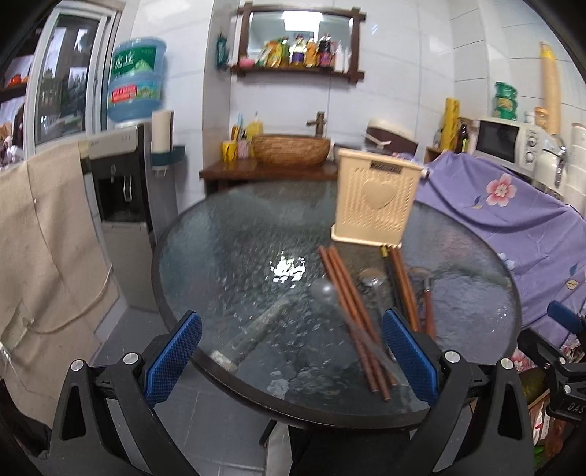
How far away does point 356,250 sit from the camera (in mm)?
375

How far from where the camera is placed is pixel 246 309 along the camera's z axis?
247 mm

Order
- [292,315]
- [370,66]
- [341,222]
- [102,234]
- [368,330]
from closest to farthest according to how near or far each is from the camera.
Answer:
[368,330] < [292,315] < [341,222] < [102,234] < [370,66]

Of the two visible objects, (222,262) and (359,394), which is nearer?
(359,394)

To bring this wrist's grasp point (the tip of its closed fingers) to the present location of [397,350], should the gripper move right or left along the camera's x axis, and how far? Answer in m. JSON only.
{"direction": "right", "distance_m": 0.049}

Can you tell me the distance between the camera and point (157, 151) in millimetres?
699

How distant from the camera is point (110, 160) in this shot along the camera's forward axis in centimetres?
63.7

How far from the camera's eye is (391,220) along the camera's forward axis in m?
0.36

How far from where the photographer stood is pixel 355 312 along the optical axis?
9.52 inches

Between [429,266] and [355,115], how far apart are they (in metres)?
1.17

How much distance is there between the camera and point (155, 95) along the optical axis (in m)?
0.66

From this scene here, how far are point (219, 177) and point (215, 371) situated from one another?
0.89 meters

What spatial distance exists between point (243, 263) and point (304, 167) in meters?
0.76

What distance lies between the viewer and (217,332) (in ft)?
0.70

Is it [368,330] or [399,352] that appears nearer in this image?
[399,352]

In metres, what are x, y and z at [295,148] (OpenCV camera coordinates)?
(0.012, -0.413, 0.883)

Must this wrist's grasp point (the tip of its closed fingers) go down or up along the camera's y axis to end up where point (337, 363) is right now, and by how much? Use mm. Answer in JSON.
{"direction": "down", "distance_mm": 76}

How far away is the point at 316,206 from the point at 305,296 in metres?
0.33

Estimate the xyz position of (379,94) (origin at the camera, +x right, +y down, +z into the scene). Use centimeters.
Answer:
(53.7, -93.2, 107.4)

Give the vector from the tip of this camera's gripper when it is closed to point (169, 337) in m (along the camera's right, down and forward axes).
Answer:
(-0.053, 0.004, -0.050)

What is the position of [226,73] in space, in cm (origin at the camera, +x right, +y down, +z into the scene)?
(-37.6, -99.1, 96.3)

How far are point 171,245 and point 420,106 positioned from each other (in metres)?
1.56

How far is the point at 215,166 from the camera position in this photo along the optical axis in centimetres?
101.0

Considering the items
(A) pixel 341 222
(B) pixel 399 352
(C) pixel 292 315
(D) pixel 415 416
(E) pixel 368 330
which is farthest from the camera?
(A) pixel 341 222

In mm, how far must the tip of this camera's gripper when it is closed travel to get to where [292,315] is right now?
120

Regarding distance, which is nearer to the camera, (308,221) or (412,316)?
(412,316)

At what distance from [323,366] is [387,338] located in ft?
0.36
